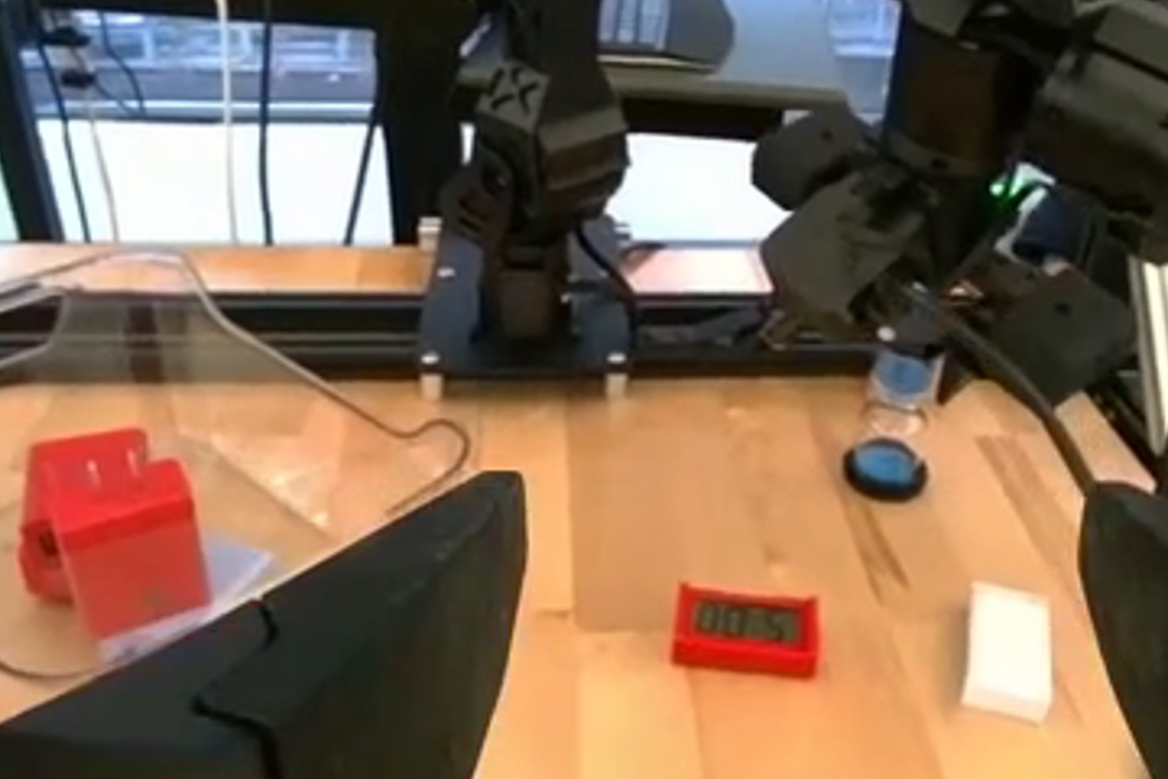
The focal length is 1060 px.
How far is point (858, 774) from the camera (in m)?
0.409
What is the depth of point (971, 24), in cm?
36.9
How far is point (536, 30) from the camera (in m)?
0.528
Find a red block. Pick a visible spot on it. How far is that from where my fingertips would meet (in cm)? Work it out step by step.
Where the fingertips would meet: at (798, 523), depth ≈ 11.0 cm
Red block: at (124, 524), depth ≈ 38.8 cm
Forward = object depth − fingertip depth = 38.8 − 11.0 = 27.8 cm
Right of the fingertips ≈ -22.4 cm
Down from the fingertips ≈ 5.0 cm
Distance = √(forward² + right² + down²) = √(27.8² + (-22.4)² + 5.0²) = 36.0 cm
